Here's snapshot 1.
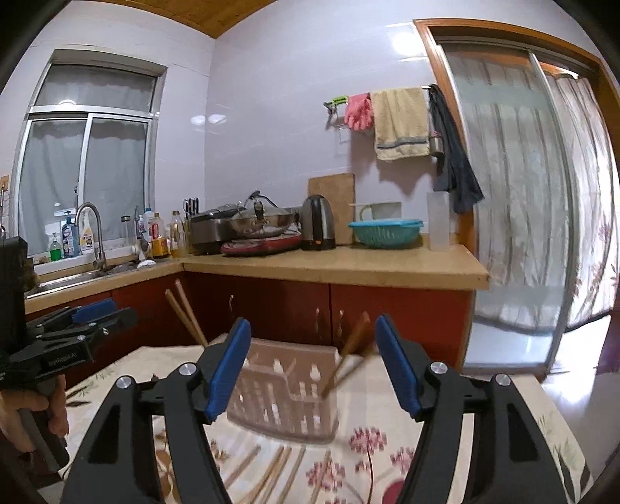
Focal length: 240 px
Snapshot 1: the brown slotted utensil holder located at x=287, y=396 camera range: 26.3 centimeters
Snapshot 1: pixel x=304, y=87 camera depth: 114.3 centimeters
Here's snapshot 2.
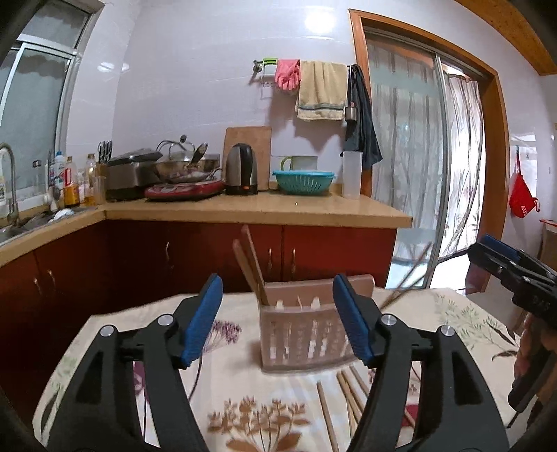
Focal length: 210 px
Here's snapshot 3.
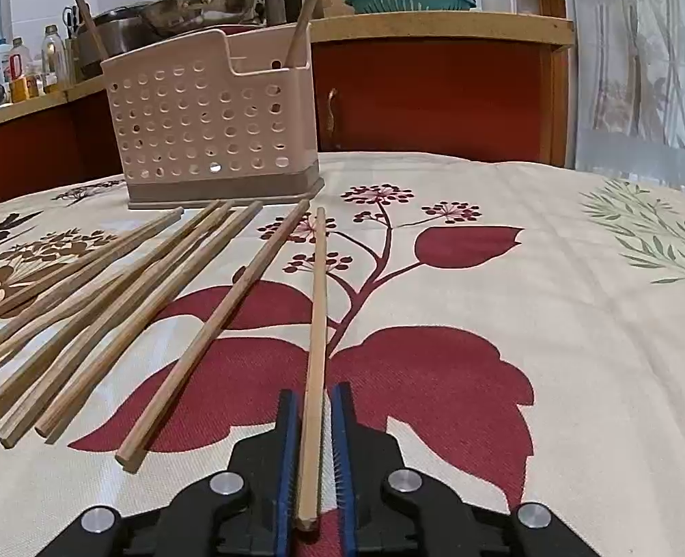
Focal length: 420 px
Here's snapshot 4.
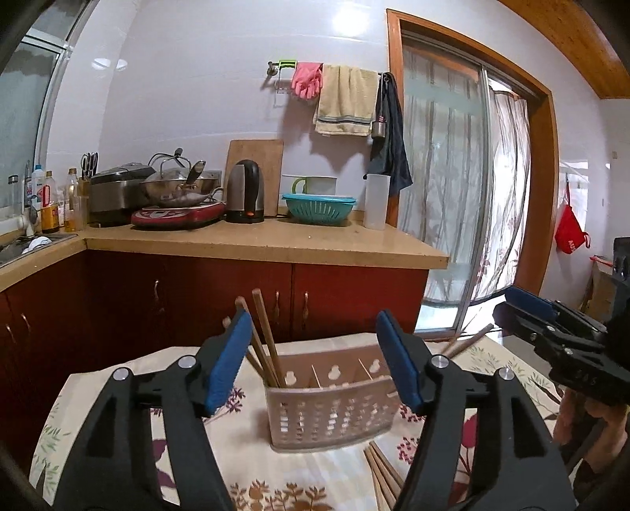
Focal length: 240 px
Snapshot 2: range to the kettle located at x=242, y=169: 87.6 centimeters
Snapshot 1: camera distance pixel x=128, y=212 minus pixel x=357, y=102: 37.9 centimeters
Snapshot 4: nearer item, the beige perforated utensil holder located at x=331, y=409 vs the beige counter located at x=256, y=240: The beige perforated utensil holder
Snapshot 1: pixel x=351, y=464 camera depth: 23.2 centimeters
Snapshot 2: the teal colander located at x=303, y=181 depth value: 88.9 centimeters
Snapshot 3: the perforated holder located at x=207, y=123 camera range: 30.3 centimeters
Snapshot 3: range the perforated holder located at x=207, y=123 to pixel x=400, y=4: 70.7 centimeters
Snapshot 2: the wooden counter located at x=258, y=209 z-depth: 63.8 centimeters
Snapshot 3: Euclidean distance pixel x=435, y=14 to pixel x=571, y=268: 47.0 centimeters
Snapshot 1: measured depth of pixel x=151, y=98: 125.9 centimeters
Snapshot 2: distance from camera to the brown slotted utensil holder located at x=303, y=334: 26.6 centimeters
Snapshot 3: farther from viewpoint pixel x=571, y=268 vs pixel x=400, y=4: Pixel x=400, y=4
